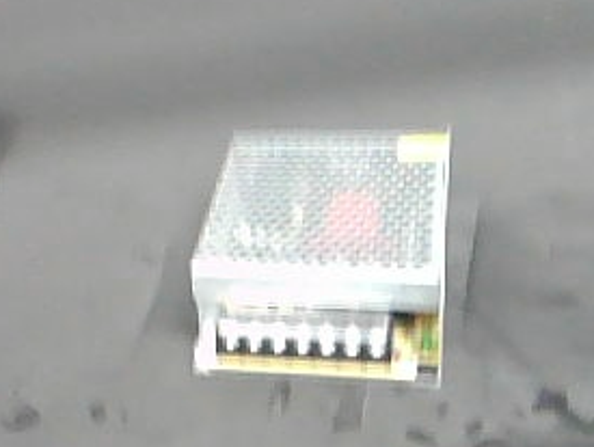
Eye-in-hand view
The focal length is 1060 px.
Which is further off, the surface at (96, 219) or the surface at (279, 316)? the surface at (96, 219)
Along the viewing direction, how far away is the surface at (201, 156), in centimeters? 58.2 centimetres
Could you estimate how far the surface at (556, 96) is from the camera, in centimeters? 61.0 centimetres
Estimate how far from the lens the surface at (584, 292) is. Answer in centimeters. 46.1 centimetres
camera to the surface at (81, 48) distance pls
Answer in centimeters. 71.7 centimetres
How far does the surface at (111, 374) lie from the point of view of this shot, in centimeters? 42.9 centimetres
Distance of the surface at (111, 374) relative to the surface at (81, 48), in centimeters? 34.7 centimetres
